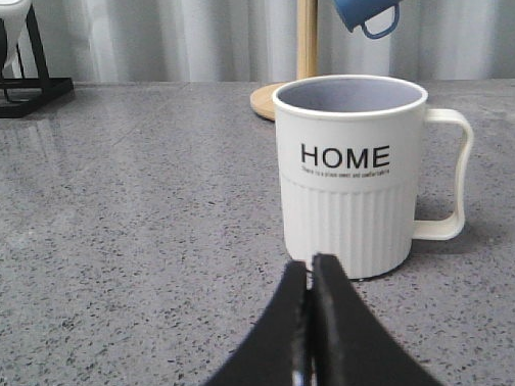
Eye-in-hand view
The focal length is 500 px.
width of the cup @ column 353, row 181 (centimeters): 9.9
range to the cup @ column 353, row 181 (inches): 9.5
